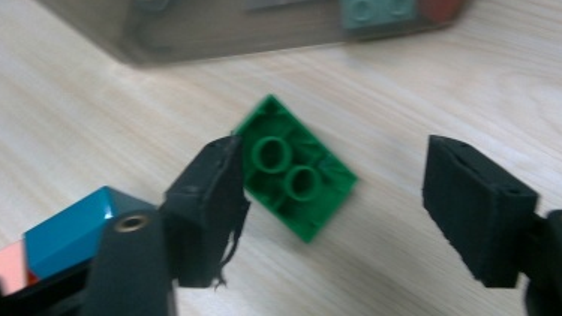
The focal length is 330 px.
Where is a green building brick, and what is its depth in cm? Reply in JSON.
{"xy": [298, 180], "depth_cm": 12.6}
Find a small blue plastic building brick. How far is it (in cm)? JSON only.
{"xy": [63, 240], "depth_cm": 10.8}
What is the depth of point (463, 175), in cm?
7.7
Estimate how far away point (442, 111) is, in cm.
14.3
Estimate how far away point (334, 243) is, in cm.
12.6
